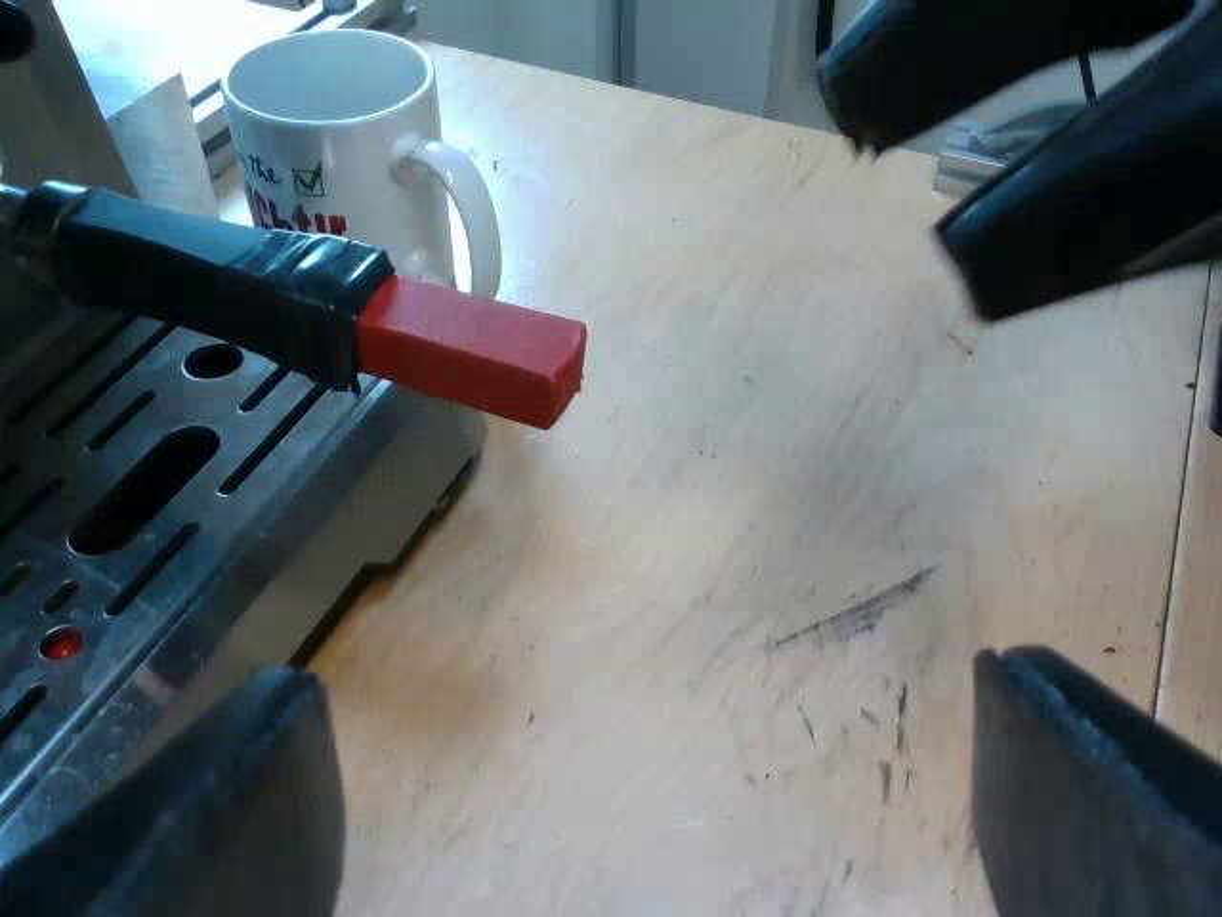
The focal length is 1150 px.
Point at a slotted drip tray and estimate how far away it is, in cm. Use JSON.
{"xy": [155, 444], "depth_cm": 35.6}
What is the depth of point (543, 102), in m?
0.64
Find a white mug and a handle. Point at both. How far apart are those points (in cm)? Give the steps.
White mug: pixel (358, 170), depth ≈ 43.8 cm
Handle: pixel (440, 157), depth ≈ 43.3 cm
Offset in the image plane ≈ 3.2 cm
Depth offset = 43.8 - 43.3 = 0.5 cm
Straight-line distance = √(offset in the image plane² + depth offset²) = √(3.2² + 0.5²) = 3.2 cm
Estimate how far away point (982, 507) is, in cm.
42.6
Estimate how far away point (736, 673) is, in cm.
37.0
